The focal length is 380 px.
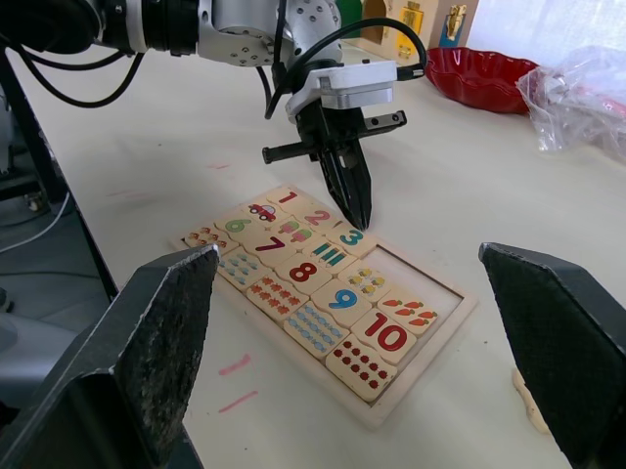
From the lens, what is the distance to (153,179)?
369mm

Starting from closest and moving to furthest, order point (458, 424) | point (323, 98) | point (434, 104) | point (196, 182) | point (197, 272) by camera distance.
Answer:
point (197, 272), point (458, 424), point (323, 98), point (196, 182), point (434, 104)

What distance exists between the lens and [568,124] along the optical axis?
0.506 m

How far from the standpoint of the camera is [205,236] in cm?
31.0

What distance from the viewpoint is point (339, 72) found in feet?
0.816

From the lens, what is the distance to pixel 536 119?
0.538 m

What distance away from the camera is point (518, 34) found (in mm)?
793

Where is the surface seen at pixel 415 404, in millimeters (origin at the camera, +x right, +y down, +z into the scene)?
(57, 94, 213)

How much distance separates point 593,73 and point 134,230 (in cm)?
60.4

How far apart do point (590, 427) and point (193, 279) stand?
0.080 metres

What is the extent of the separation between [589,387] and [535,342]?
1.6cm

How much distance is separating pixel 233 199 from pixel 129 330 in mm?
302

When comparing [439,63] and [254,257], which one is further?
[439,63]

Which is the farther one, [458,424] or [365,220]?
[365,220]

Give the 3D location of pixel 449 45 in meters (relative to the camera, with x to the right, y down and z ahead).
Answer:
(0.251, -0.348, 0.700)

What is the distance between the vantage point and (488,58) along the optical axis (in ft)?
2.193

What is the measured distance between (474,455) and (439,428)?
20mm

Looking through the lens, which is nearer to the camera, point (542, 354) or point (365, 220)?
point (542, 354)

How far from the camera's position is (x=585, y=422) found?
0.066 meters

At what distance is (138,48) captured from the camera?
1.042 feet

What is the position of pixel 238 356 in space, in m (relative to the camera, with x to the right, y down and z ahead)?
(-0.044, 0.072, 0.229)

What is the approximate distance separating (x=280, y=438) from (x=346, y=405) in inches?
1.55

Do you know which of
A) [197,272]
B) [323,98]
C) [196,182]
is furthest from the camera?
[196,182]
